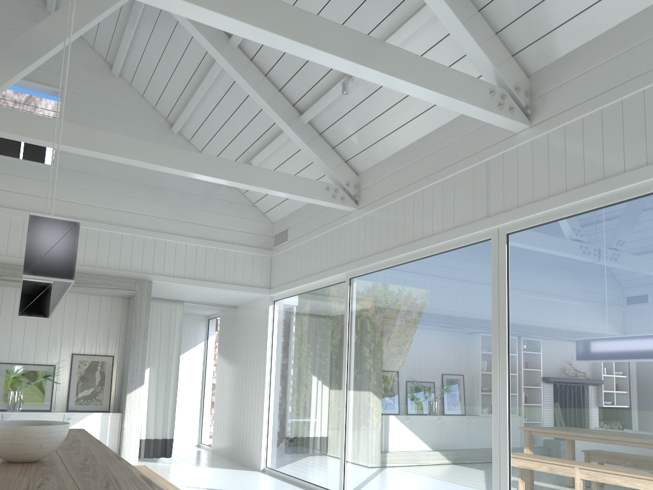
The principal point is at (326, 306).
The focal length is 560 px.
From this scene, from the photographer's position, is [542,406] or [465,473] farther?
[465,473]

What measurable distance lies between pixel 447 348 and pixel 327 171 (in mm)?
2434

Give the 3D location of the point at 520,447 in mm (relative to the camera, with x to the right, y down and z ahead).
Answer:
(1335, 971, 3878)

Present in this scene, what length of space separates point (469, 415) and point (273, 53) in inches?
149

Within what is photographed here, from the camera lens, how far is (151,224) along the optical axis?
285 inches

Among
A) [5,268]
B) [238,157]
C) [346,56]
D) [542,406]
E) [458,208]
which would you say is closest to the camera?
[346,56]

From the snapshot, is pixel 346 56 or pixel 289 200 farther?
pixel 289 200

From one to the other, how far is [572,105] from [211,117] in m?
4.45

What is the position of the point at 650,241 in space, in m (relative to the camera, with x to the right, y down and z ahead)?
(1.85, -0.37, 3.21)

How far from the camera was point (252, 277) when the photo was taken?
25.8ft

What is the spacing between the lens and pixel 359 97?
205 inches

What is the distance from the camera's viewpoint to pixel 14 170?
6529 millimetres

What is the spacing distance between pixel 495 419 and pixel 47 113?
9.55m

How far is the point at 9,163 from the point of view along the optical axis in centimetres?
651

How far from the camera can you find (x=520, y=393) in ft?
12.9

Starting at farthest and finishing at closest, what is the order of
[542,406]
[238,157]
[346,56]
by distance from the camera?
[238,157] → [542,406] → [346,56]

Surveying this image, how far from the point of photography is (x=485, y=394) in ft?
13.8

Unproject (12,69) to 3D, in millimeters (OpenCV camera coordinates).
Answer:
(-2535, -1916, 4537)

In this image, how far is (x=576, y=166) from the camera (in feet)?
12.0

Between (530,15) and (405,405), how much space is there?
3177 mm

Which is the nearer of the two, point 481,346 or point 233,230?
point 481,346

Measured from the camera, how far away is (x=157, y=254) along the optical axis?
7245 millimetres

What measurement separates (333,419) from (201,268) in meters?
2.80
